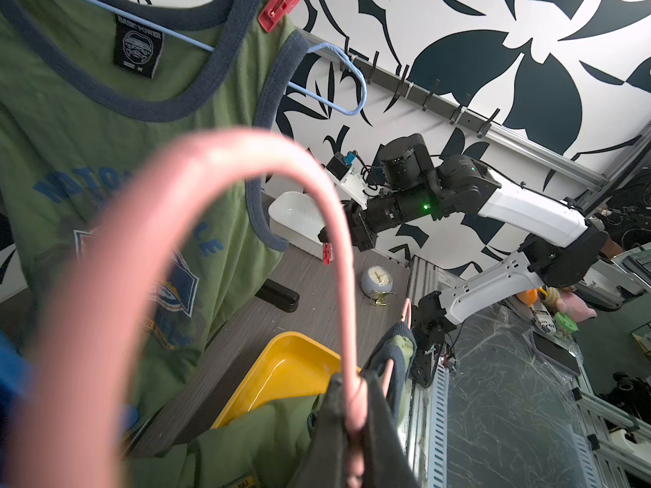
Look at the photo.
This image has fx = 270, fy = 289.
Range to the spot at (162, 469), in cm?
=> 36.3 cm.
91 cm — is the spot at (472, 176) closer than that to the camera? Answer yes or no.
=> Yes.
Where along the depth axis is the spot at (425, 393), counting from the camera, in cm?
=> 60.7 cm.
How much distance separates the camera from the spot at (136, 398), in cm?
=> 43.9 cm.
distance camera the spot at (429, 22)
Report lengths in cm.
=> 57.9 cm.
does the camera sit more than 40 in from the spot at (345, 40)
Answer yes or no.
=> No.
